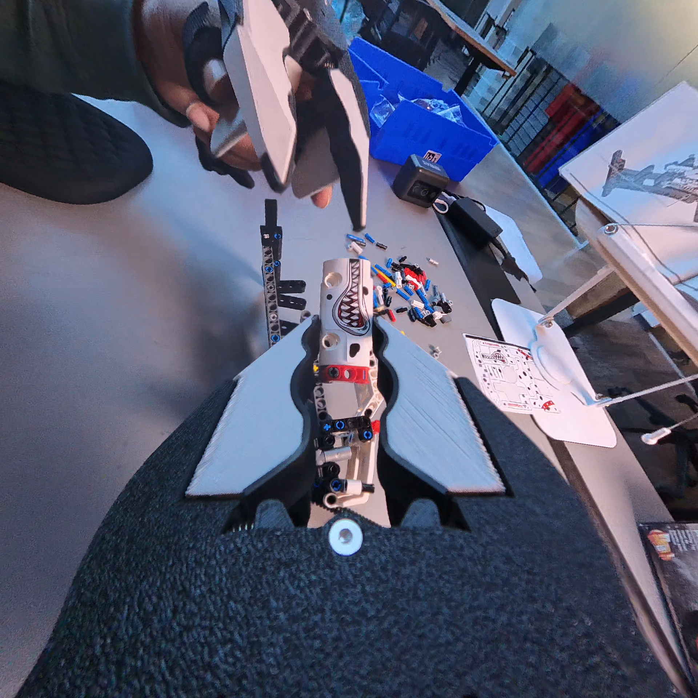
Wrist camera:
Question: Is the spot at pixel column 8, row 691 more in the foreground than the spot at pixel column 483, row 44?
Answer: Yes.

Question: I need to know which of the spot at pixel column 228, row 468 and the spot at pixel column 562, row 151 is farther from the camera. Reply in plain English.
Answer: It's the spot at pixel column 562, row 151.

Question: please estimate depth for the spot at pixel column 508, row 477
Reply in plain English.
Answer: Approximately 7 centimetres.

Question: What's the distance from my viewpoint to the spot at pixel column 301, row 146? Reply in plain English.
Answer: About 19 centimetres.

Question: Need depth of the spot at pixel column 152, row 432 from the camera. Reply in plain English.
Answer: It's about 19 centimetres away.

Question: What is the distance between the spot at pixel column 152, row 432 and the spot at pixel column 508, row 477, measured point to point? Reply in plain English.
Answer: Best guess: 21 centimetres.

